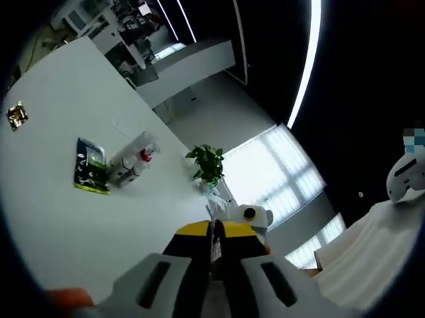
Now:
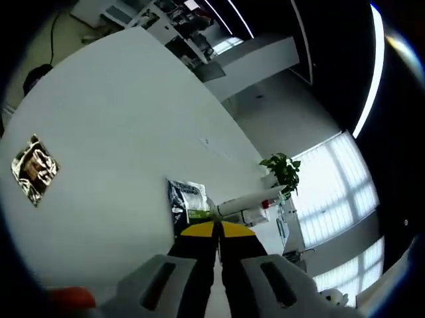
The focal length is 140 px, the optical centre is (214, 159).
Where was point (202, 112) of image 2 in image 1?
[119, 105]
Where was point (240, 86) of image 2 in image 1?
[175, 89]
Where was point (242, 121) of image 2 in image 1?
[177, 123]
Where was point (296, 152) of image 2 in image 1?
[229, 147]
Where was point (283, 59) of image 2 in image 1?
[220, 62]
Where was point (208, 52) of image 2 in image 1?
[150, 58]
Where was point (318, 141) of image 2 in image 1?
[252, 135]
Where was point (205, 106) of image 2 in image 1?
[125, 102]
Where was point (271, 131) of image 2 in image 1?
[205, 130]
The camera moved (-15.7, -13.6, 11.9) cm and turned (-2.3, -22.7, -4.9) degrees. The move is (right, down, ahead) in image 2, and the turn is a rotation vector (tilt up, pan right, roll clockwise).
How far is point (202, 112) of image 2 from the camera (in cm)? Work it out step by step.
In image 1: (119, 105)
Lens distortion: too large to triangulate
Depth by eye ≈ 56.9 cm
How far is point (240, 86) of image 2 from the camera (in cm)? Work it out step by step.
In image 1: (175, 89)
Lens distortion: too large to triangulate
Depth by eye ≈ 259.5 cm
